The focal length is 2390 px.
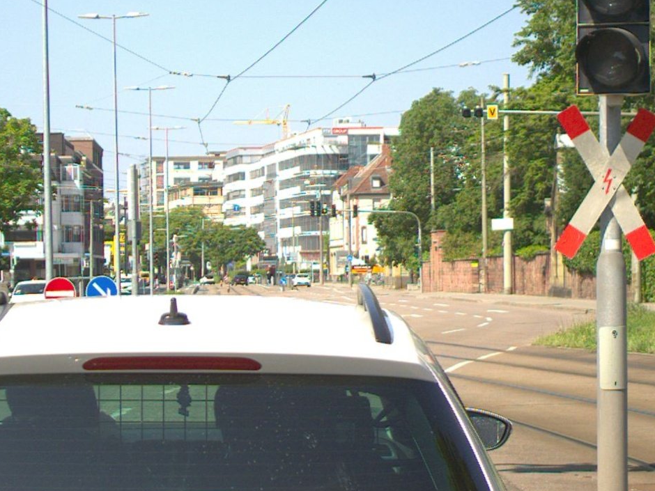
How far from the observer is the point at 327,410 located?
449 centimetres

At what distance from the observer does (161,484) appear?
176 inches

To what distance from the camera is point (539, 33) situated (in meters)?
60.0

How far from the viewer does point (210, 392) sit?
4677mm

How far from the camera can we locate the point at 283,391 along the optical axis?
15.3 feet
